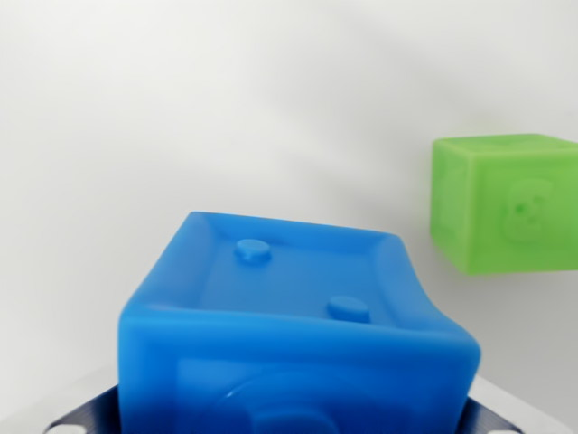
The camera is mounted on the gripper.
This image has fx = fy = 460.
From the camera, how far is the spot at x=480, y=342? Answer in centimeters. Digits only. 27.2
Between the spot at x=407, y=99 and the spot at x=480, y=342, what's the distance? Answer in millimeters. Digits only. 149
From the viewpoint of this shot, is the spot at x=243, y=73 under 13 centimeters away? No.
